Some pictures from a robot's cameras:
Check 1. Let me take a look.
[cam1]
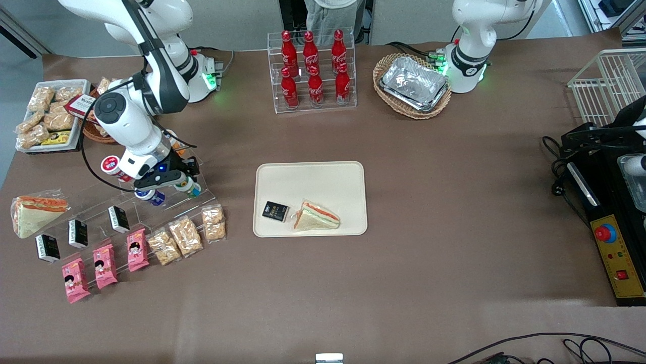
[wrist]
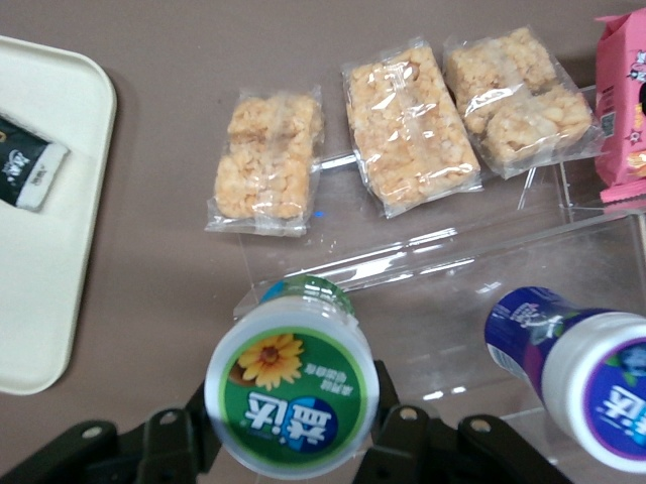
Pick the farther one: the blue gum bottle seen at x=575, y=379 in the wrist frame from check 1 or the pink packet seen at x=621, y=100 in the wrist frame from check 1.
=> The pink packet
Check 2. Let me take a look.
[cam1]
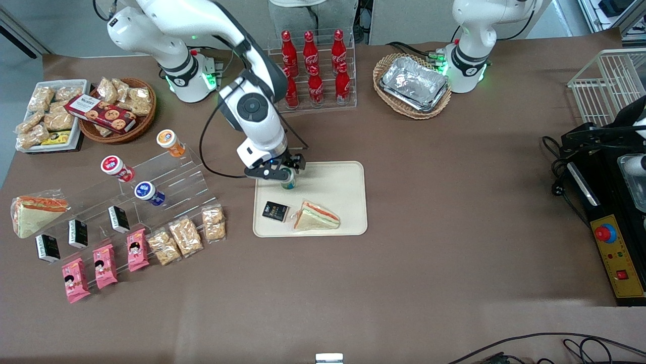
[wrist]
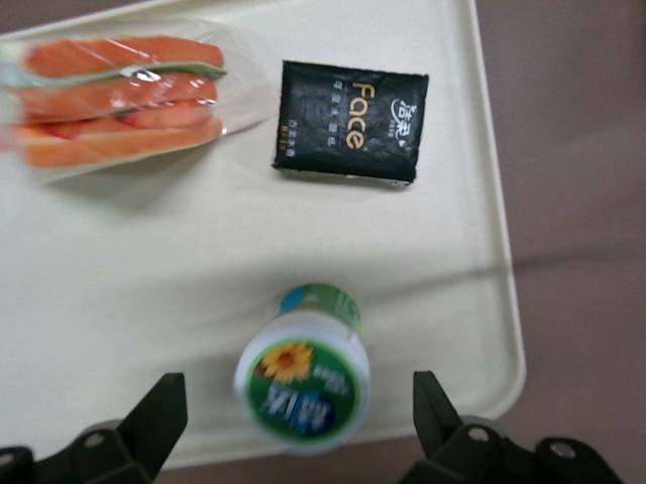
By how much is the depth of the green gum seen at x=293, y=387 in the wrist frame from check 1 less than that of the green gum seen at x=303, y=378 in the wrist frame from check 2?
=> 1.2 inches
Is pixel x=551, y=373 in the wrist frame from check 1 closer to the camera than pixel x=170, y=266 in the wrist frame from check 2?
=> Yes
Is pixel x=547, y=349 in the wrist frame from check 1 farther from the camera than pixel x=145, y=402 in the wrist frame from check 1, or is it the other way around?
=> Pixel x=145, y=402 in the wrist frame from check 1
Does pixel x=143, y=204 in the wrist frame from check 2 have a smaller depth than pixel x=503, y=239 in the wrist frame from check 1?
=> Yes
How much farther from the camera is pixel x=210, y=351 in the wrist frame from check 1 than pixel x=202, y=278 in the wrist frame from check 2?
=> 2.9 inches
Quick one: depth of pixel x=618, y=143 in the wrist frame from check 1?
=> ~9.4 inches
